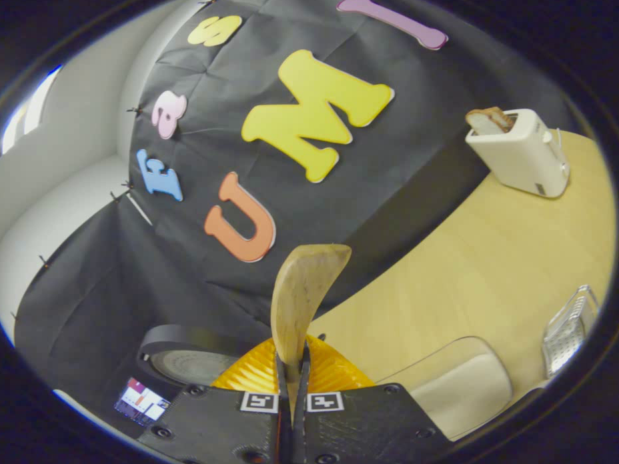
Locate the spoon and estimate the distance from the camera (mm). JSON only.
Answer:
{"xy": [303, 299], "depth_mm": 98}

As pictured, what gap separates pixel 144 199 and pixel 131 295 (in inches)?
21.67

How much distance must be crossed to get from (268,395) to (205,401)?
2.6cm

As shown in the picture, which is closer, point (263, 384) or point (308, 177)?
point (263, 384)

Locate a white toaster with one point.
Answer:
(523, 159)

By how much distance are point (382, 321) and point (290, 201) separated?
0.45 metres

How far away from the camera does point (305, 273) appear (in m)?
0.10

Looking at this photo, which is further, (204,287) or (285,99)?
(204,287)

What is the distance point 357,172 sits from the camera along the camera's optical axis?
1.762 ft

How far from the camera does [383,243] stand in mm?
622

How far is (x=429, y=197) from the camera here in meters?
0.52

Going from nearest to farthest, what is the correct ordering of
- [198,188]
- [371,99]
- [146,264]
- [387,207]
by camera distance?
[371,99] < [387,207] < [198,188] < [146,264]

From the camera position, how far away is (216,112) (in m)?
0.55

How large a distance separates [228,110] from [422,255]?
2.398 ft

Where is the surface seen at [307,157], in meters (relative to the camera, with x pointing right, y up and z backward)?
(-0.001, 0.224, -0.553)

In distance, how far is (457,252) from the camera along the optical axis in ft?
1.43

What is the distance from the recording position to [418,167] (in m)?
0.48

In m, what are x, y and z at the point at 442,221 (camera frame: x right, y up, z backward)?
(0.388, 0.045, -0.557)

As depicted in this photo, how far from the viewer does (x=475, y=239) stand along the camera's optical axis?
40.7cm
